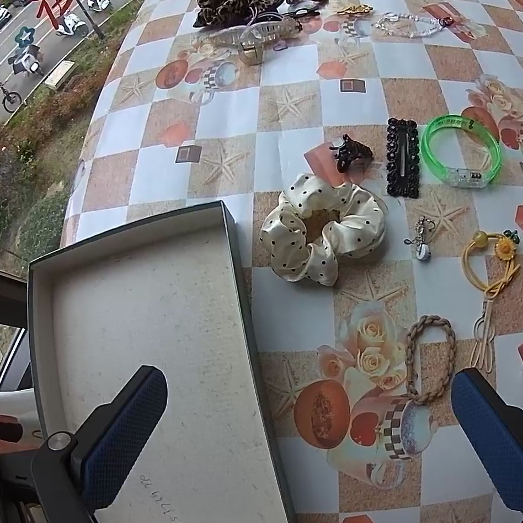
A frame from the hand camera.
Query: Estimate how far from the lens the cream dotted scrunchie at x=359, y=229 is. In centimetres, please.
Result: 24.3 centimetres
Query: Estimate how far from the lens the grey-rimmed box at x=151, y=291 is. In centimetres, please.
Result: 26.7 centimetres
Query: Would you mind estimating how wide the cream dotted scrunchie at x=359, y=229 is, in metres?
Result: 0.064 metres
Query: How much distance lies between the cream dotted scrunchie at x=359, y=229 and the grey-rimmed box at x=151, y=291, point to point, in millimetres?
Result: 178 millimetres
